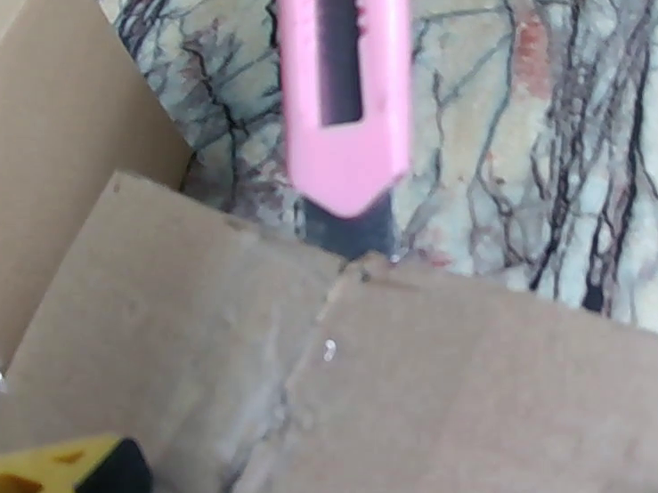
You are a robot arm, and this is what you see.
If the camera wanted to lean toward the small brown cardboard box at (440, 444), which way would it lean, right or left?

right

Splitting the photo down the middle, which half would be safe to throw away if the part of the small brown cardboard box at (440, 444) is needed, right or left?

left

